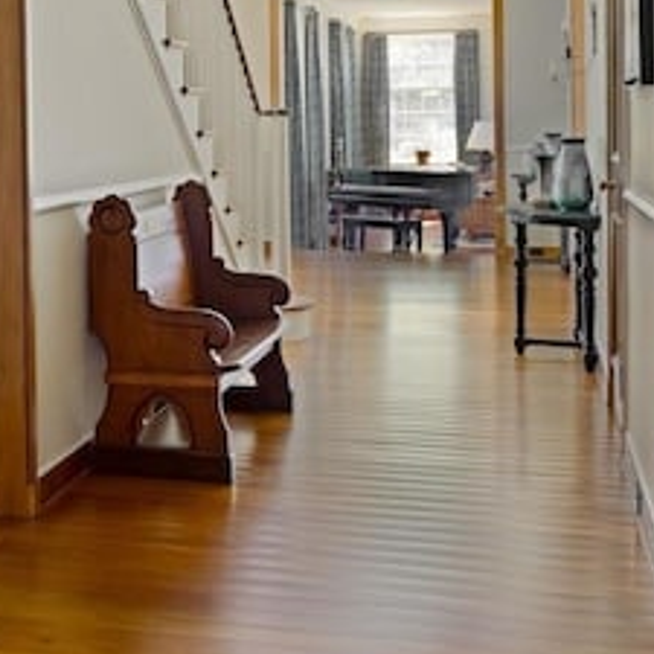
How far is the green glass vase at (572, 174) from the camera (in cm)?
586.3
